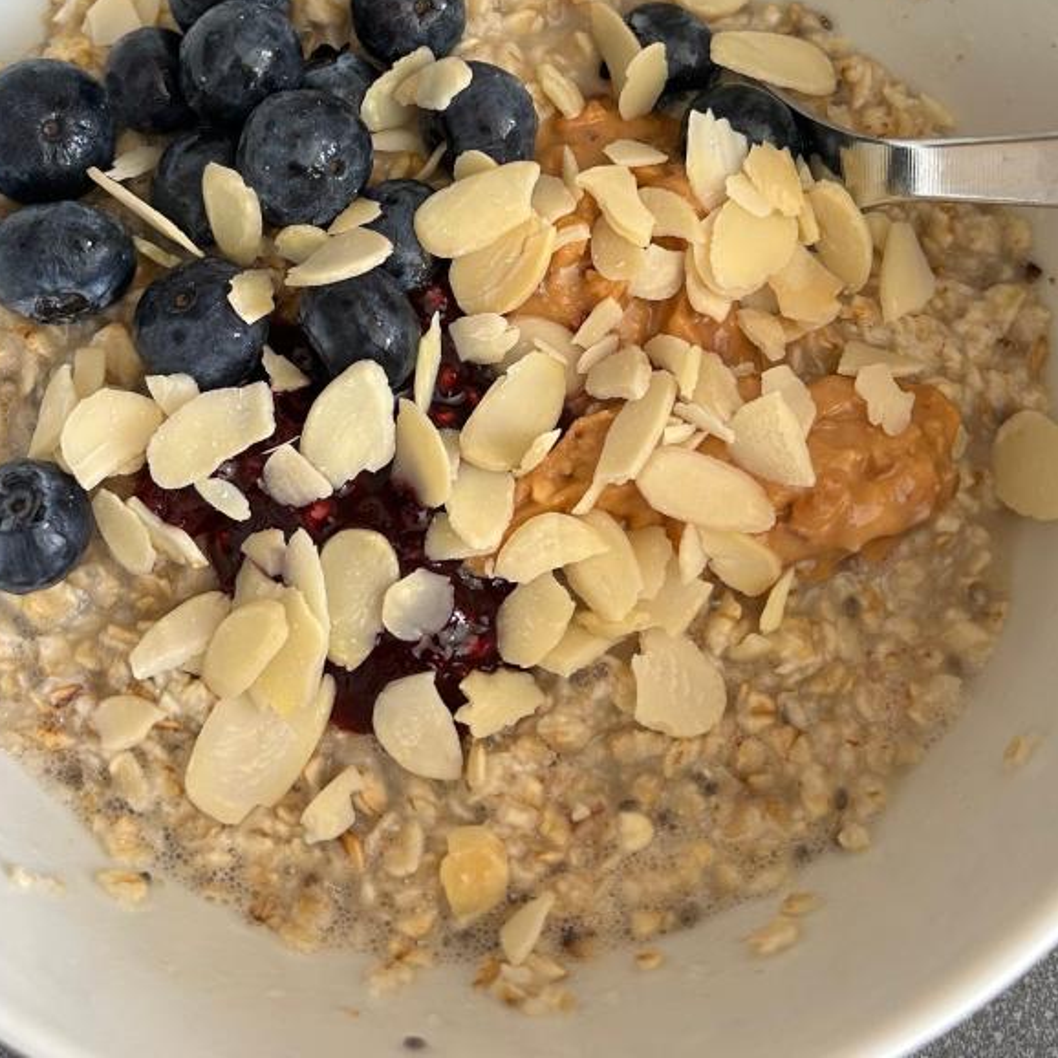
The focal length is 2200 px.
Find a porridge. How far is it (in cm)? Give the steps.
Location: (453, 414)
Edge pixels: (41, 57), (892, 780)
Size in pixels = sqrt((892 - 41)**2 + (780 - 57)**2) = 1117 px
Actual size ~ 11.4 cm
Distance = focal length * actual size / size in pixels = 2200 * 11.4 / 1117 = 22.5 cm
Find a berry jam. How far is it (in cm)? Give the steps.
Location: (368, 515)
Edge pixels: (273, 328), (449, 709)
Size in pixels = sqrt((449 - 273)**2 + (709 - 328)**2) = 420 px
Actual size ~ 4.3 cm
Distance = focal length * actual size / size in pixels = 2200 * 4.3 / 420 = 22.5 cm
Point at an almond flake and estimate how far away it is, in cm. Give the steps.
Location: (253, 755)
Edge pixels: (191, 800), (335, 690)
Size in pixels = sqrt((335 - 191)**2 + (800 - 690)**2) = 181 px
Actual size ~ 1.8 cm
Distance = focal length * actual size / size in pixels = 2200 * 1.8 / 181 = 21.9 cm
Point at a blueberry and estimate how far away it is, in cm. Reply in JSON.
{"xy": [59, 262], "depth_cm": 21.9}
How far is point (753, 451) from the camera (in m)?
0.221
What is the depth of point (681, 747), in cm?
22.1
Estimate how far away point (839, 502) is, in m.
0.220
